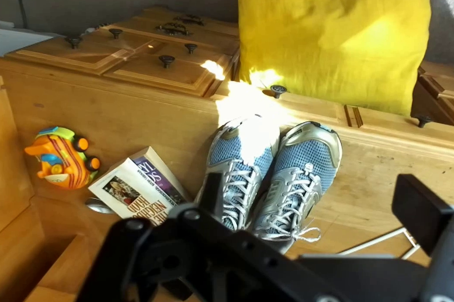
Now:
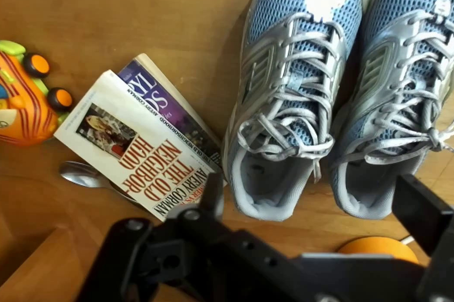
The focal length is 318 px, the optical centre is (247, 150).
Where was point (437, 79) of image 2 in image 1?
[302, 203]
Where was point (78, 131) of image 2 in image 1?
[104, 188]
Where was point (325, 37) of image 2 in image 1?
[248, 174]
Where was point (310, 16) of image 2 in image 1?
[242, 161]
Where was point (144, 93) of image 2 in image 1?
[147, 171]
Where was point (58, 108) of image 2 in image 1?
[91, 169]
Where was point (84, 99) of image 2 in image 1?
[110, 173]
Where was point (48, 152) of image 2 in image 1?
[78, 189]
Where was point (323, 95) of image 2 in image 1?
[242, 205]
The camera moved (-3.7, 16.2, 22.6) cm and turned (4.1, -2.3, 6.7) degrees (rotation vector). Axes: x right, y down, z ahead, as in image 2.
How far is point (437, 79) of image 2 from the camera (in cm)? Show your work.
Match in image 1: (302, 203)
Lens distortion: small
With the camera's turn undone = (302, 203) rotated by (-4.1, 2.3, -6.7) degrees = (323, 219)
Disparity in y = 219 − 79 = 140 px
Pixels from centre = 219 − 150 = 69 px
Depth = (focal length × move down − pixels from centre × move ahead) ÷ disparity = (318 × 16.2 − 69 × 22.6) ÷ 140 = (5151.6 − 1559.4) ÷ 140 = 3592.2 ÷ 140 = 25.7 cm
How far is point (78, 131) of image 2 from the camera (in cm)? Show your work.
Match in image 1: (104, 188)
Lens distortion: small
With the camera's turn undone = (104, 188) rotated by (-4.1, 2.3, -6.7) degrees = (124, 226)
Disparity in y = 226 − 131 = 95 px
Pixels from centre = 226 − 150 = 76 px
Depth = (focal length × move down − pixels from centre × move ahead) ÷ disparity = (318 × 16.2 − 76 × 22.6) ÷ 95 = (5151.6 − 1717.6) ÷ 95 = 3434 ÷ 95 = 36.1 cm
